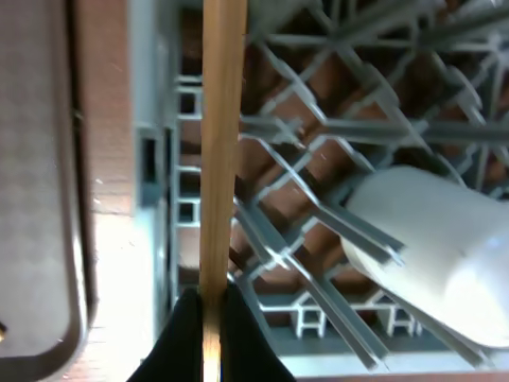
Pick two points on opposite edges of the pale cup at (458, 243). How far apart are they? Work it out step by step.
Actual span ≈ 6.1 cm
Endpoints: (426, 313), (482, 194)
Apparent span = √((482 - 426)² + (313 - 194)²) = 132 px
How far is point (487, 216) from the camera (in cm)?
14.4
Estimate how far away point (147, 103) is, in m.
0.123
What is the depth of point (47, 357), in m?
0.245
